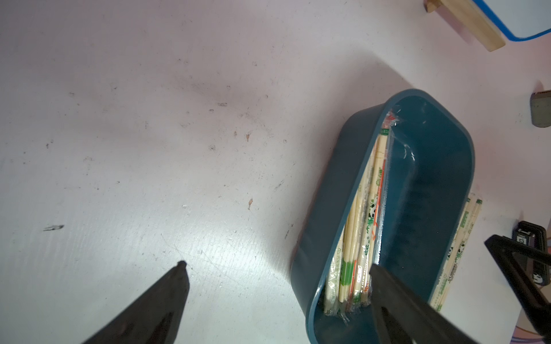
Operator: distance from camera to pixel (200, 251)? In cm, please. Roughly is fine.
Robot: 18
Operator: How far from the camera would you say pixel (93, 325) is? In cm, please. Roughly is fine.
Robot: 16
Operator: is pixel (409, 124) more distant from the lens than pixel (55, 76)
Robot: Yes.
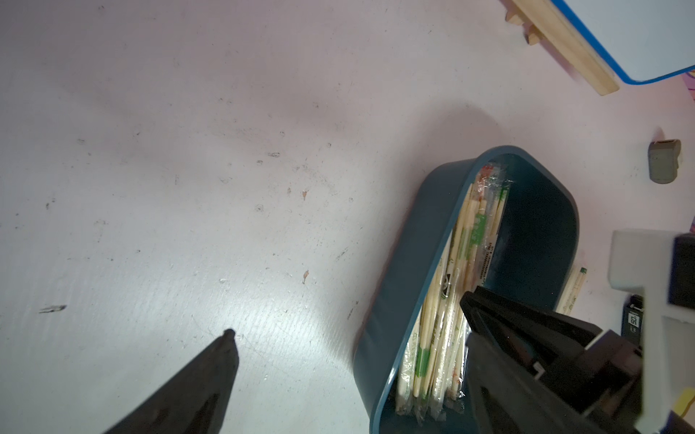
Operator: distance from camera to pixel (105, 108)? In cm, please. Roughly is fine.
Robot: 14
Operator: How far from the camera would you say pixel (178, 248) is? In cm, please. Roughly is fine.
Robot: 16
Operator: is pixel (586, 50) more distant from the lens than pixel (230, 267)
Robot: Yes.
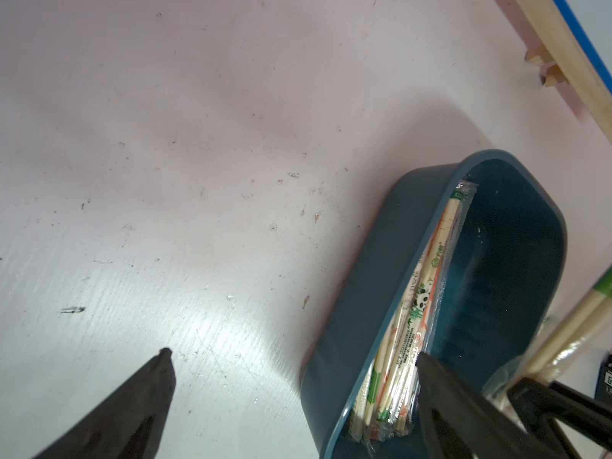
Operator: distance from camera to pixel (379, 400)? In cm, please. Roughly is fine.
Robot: 24
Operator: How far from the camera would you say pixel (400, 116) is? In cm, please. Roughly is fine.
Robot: 21
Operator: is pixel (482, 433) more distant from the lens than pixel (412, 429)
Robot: No.
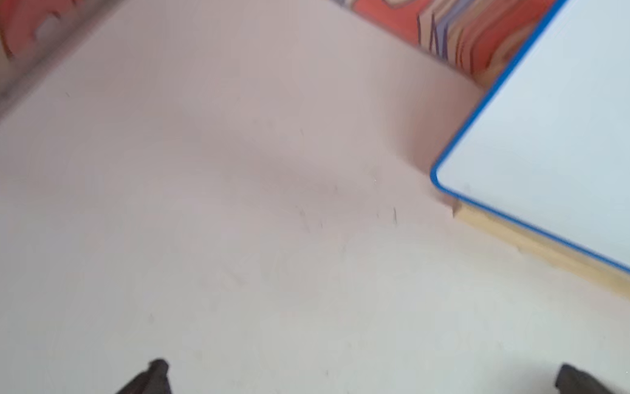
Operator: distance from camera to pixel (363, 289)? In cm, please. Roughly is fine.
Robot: 33
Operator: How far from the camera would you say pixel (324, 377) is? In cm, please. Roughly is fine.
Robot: 30
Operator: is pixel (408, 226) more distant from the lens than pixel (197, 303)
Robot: Yes.
